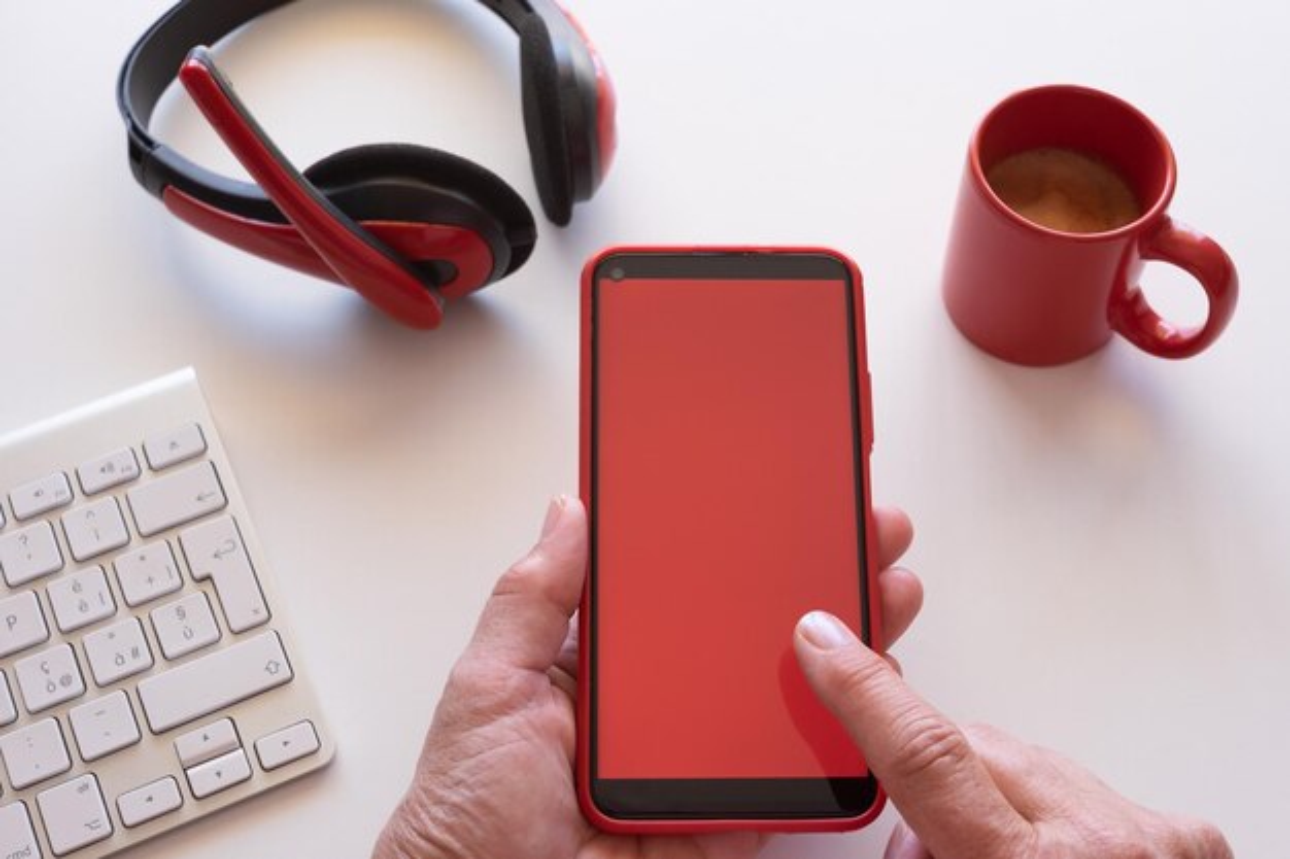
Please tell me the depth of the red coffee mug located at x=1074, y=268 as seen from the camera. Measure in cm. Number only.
63.0
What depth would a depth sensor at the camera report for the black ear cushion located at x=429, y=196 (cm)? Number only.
64.8
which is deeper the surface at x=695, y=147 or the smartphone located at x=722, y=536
surface at x=695, y=147
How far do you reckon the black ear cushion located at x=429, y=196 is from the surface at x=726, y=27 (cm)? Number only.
15.5
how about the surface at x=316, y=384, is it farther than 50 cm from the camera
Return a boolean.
true
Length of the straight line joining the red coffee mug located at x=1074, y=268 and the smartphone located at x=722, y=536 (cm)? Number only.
13.9
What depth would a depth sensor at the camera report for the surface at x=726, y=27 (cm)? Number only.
74.2
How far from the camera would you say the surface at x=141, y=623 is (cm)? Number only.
64.6
